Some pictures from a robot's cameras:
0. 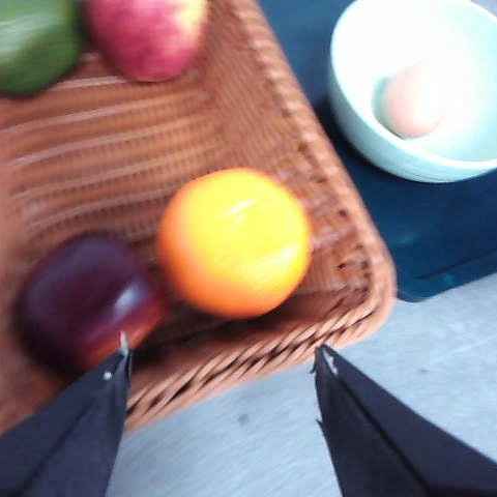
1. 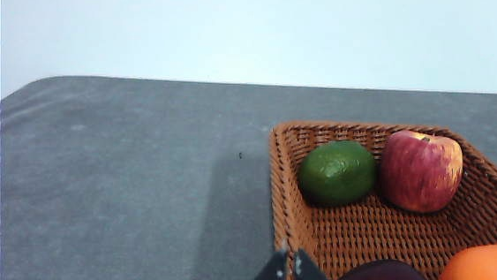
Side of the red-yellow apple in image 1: right.
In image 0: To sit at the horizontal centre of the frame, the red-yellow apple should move right.
